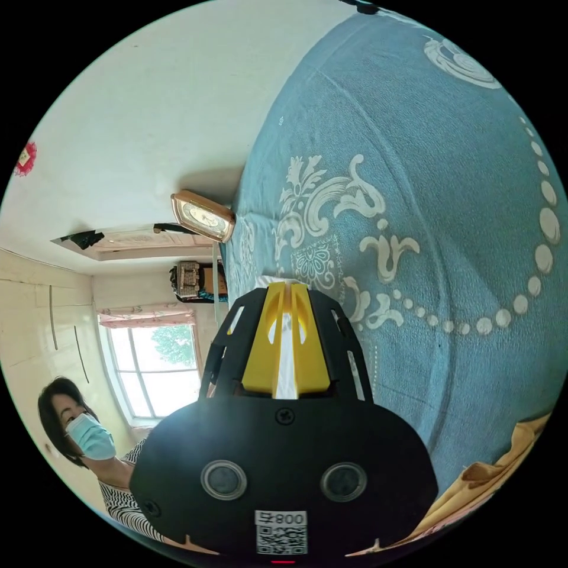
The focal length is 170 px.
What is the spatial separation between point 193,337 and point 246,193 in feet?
13.623

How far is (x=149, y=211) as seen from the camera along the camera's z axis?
101.4 centimetres

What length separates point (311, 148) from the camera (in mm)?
257

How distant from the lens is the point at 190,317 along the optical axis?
372.6 cm

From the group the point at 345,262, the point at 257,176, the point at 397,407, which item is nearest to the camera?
the point at 397,407

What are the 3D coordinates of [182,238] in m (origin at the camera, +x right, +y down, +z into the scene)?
(-1.511, -0.742, 2.077)

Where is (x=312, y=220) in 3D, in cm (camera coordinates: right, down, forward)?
(4.9, -12.9, 29.0)

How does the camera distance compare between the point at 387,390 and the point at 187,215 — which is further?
the point at 187,215

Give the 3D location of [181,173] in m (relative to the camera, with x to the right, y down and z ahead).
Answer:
(-0.605, -0.668, 0.703)

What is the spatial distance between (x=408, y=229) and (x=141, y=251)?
3.393m

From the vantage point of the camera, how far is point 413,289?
5.48 inches

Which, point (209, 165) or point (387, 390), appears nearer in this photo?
point (387, 390)

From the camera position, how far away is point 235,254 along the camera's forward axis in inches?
41.98

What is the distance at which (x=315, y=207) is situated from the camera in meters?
0.278

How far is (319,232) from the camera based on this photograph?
0.913ft

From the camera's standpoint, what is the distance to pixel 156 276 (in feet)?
11.022

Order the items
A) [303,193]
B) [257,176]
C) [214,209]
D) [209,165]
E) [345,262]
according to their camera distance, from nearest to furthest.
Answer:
[345,262] < [303,193] < [257,176] < [209,165] < [214,209]

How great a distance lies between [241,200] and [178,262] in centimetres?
277.6

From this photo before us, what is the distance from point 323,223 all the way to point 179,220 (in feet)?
4.598

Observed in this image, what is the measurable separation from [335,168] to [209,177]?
0.930m

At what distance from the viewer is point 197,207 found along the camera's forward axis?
92.1 cm

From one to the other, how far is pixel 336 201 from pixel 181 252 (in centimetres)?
304.7

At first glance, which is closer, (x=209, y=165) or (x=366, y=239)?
(x=366, y=239)
